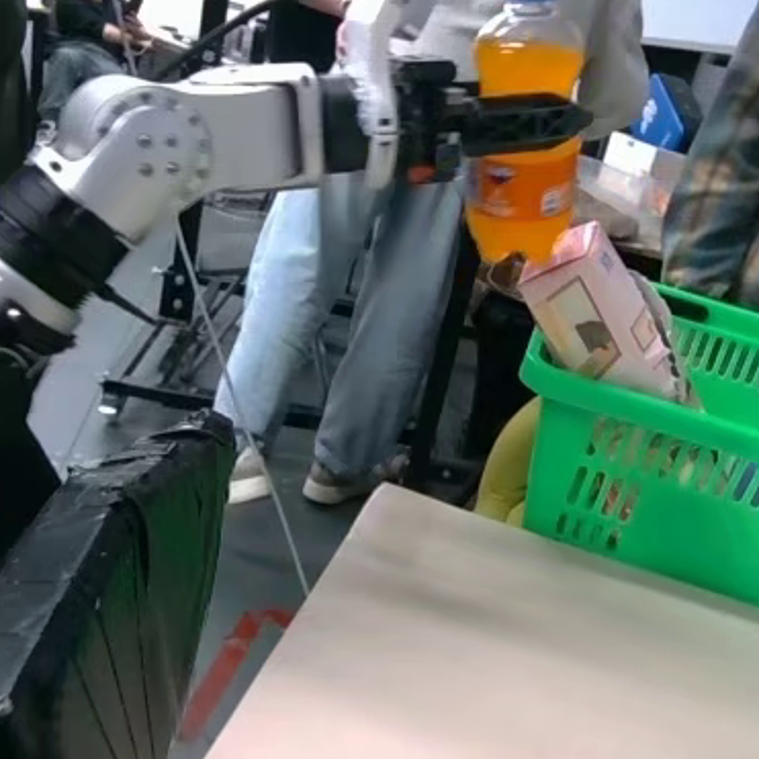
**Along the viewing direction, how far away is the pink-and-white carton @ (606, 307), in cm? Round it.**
51

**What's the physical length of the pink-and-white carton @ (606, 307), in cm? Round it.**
12

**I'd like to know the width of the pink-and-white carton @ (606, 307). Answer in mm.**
76

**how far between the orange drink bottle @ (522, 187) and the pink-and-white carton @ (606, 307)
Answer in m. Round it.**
0.10

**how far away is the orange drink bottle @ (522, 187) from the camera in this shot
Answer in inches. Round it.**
18

